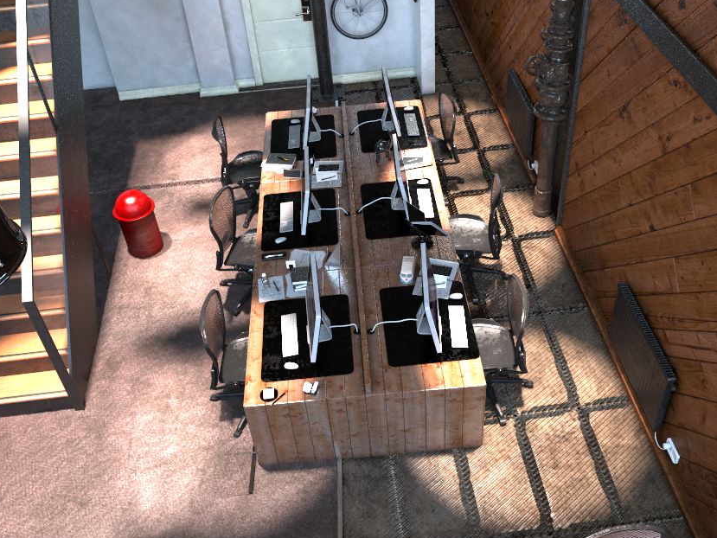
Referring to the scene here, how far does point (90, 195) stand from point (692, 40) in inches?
264

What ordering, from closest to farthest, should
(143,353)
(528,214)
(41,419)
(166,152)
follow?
1. (41,419)
2. (143,353)
3. (528,214)
4. (166,152)

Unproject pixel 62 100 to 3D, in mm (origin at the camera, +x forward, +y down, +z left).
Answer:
(6847, -1499, 2634)

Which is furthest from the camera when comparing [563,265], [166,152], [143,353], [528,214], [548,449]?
[166,152]

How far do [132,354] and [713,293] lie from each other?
484cm

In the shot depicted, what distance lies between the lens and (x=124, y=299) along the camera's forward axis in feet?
24.7

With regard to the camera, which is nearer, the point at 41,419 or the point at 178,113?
the point at 41,419

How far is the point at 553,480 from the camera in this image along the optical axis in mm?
5723

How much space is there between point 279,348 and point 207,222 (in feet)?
9.44

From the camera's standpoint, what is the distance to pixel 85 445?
247 inches

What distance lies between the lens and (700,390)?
16.6ft

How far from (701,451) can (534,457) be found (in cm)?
123

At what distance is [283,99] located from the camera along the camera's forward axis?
33.6 ft

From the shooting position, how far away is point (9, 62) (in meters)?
6.91

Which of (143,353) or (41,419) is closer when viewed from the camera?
(41,419)

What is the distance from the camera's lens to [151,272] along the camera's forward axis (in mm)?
7804

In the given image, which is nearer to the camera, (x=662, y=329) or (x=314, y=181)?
(x=662, y=329)

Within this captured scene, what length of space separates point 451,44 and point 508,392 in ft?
21.1

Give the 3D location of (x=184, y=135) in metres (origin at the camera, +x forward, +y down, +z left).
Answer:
(9.72, -1.69, 2.20)

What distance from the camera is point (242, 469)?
5965 mm

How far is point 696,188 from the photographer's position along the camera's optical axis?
187 inches

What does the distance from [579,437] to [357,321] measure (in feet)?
6.39

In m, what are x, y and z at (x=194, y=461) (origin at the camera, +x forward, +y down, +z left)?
(6.08, 1.50, 1.28)
